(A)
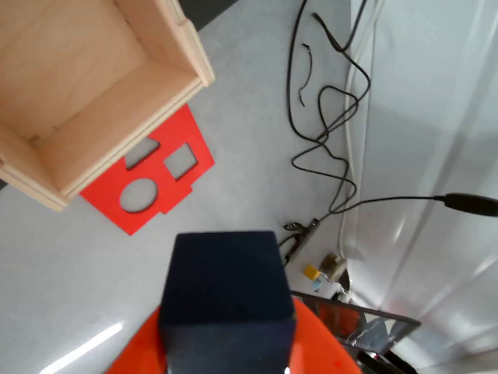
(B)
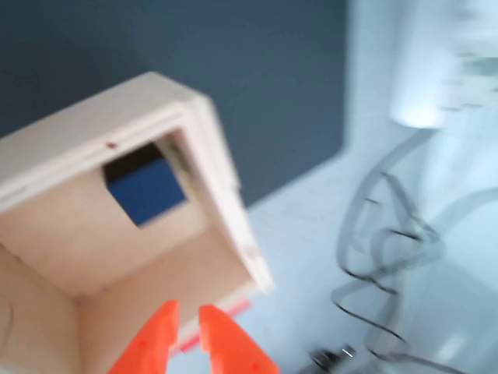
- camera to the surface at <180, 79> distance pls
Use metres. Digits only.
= 0.22
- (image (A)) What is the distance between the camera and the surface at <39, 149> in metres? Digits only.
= 0.26
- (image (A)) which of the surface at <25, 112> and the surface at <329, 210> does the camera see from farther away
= surface at <329, 210>
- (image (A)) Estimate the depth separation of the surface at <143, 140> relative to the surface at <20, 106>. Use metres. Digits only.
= 0.09
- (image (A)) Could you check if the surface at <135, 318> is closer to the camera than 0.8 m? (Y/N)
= Y
